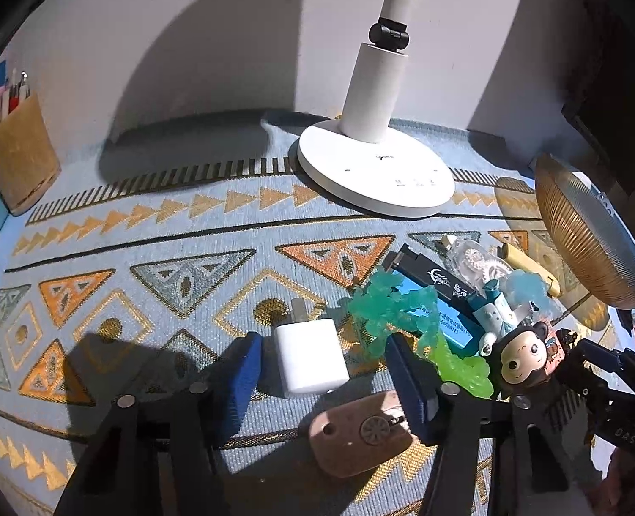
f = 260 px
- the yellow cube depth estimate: No yellow cube in this image.
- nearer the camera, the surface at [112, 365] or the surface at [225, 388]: The surface at [225, 388].
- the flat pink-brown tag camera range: 3.7 inches.
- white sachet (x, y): White sachet not found.
